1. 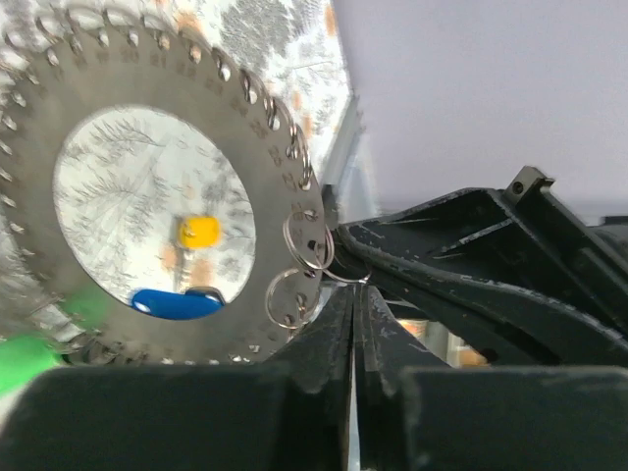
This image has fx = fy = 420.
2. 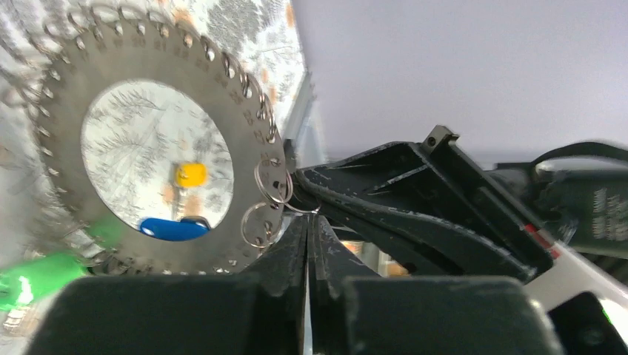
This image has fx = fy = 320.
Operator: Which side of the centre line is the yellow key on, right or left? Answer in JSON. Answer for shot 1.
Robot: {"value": "left"}
